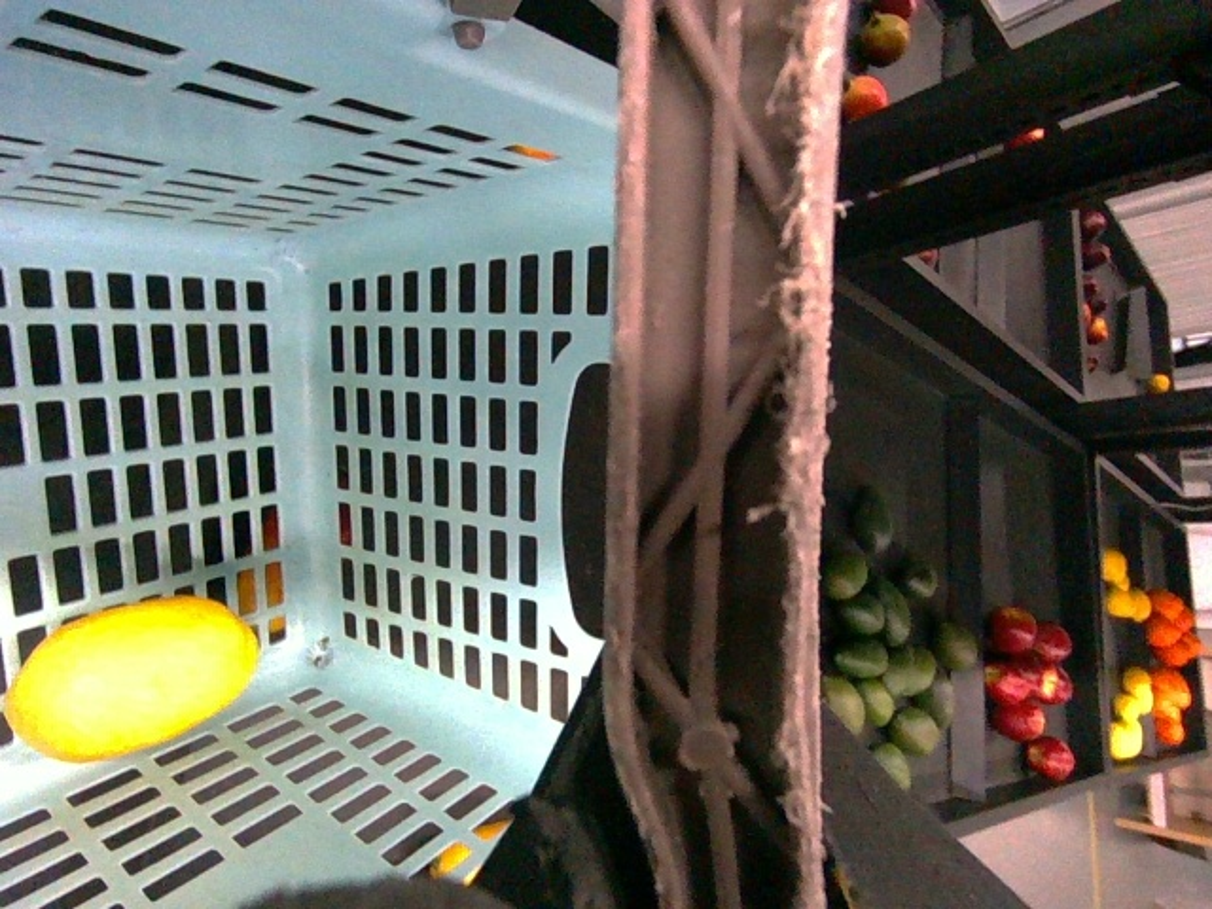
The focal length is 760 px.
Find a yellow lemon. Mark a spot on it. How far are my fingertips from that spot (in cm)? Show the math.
Where the fingertips would meet: pixel (671, 622), depth: about 10.2 cm
Yellow lemon: pixel (131, 677), depth: about 27.4 cm
Forward = object depth - fingertip depth = 27.4 - 10.2 = 17.2 cm
Right of the fingertips: about -18.2 cm
Down from the fingertips: about 5.7 cm
Total distance = sqrt(forward^2 + right^2 + down^2) = sqrt(17.2^2 + (-18.2)^2 + 5.7^2) = 25.7 cm
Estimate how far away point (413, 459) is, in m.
0.334
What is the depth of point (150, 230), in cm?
29.3
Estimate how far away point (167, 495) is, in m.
0.318
